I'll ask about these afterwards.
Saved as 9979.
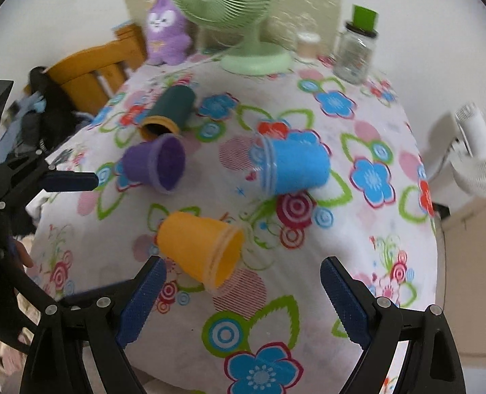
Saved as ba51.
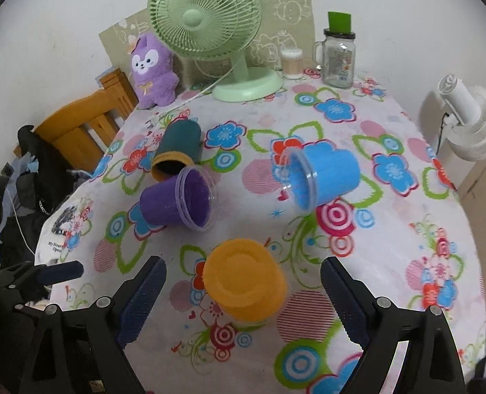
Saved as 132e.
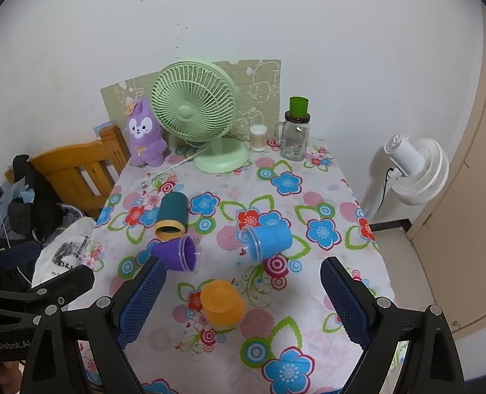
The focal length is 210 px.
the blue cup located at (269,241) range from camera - 36 centimeters.
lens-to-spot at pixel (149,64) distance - 50 centimeters.
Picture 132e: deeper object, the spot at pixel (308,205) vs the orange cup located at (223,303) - The spot at pixel (308,205).
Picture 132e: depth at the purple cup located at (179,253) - 34 centimeters.
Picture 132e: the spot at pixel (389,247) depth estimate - 114 centimeters.
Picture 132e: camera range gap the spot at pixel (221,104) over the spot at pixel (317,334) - 13 centimeters.
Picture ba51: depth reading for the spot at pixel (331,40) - 32 centimeters.
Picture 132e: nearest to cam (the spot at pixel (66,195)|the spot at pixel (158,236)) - The spot at pixel (158,236).
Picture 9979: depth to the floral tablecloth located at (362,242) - 23 centimeters.
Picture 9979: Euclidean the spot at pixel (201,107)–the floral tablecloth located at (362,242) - 34 centimeters.
